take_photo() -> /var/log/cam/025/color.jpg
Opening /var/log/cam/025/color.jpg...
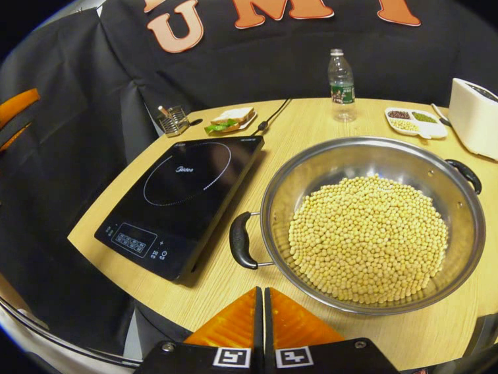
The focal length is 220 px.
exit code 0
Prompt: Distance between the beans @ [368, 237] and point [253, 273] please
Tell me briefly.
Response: roughly 6.3 inches

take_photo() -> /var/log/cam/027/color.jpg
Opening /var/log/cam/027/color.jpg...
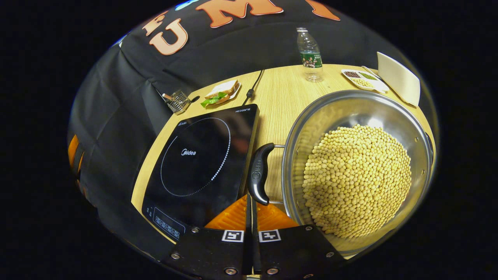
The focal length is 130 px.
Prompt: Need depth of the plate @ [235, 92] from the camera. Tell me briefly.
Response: Roughly 14.7 inches.

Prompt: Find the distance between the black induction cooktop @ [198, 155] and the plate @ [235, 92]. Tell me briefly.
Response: Close to 10.8 inches.

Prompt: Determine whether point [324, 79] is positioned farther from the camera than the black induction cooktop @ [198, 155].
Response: yes

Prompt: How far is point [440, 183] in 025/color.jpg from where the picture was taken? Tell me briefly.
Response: 8.0 inches.

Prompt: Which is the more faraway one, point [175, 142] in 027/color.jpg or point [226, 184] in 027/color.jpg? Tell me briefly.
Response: The farther one is point [175, 142] in 027/color.jpg.

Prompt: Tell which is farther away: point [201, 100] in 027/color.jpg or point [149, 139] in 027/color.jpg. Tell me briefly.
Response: Probably point [149, 139] in 027/color.jpg.

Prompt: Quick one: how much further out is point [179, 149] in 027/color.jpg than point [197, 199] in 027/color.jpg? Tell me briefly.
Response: 3.2 inches behind.

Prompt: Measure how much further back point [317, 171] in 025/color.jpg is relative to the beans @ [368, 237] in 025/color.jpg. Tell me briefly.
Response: Estimated 3.1 inches.

